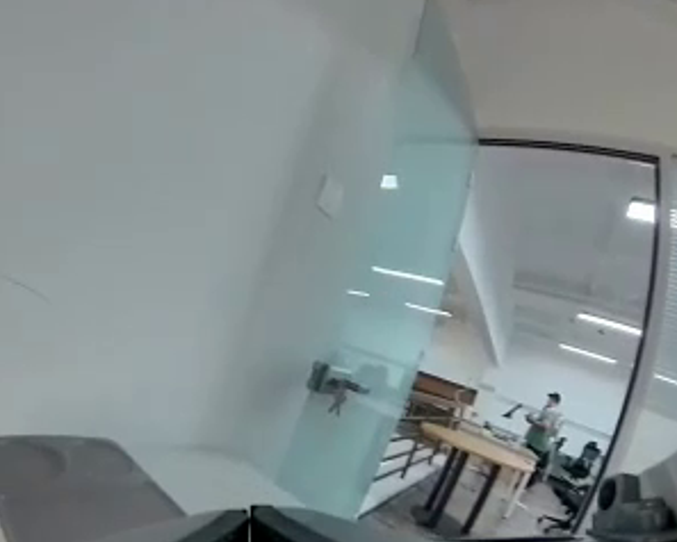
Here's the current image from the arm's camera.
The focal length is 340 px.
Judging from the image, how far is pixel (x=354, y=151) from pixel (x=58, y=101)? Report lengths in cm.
72.1 cm.
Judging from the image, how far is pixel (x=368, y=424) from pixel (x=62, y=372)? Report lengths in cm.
107.7 cm.
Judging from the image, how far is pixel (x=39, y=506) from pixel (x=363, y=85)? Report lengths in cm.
110.9 cm.
